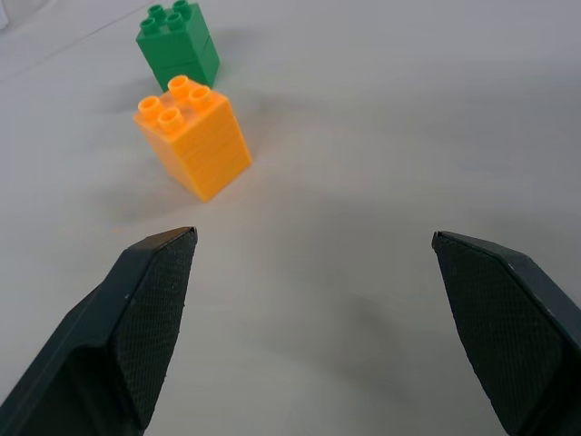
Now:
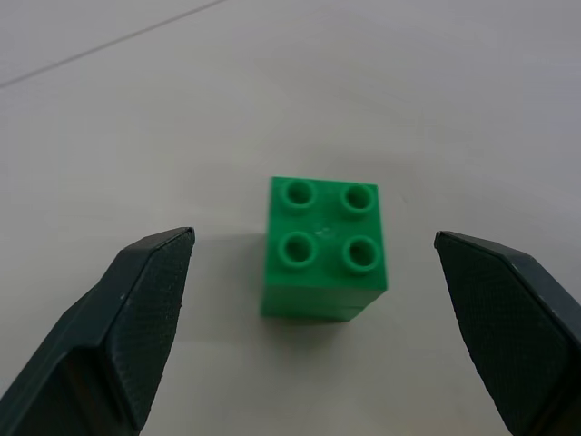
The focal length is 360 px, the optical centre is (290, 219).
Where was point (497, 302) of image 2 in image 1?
on the gripper
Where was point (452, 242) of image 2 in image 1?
on the gripper
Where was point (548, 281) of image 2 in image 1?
on the gripper
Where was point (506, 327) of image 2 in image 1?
on the gripper
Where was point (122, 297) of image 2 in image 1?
on the gripper
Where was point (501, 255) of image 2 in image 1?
on the gripper
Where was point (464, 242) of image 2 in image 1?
on the gripper
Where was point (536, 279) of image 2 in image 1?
on the gripper
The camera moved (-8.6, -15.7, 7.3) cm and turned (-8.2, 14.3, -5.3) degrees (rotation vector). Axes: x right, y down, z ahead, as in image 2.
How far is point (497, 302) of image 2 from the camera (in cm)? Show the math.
Same point in image 1: it moves with the camera, so can't triangulate
Depth by eye ≈ 7.3 cm
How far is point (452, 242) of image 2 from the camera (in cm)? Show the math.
Same point in image 1: it moves with the camera, so can't triangulate
Depth by eye ≈ 9.3 cm
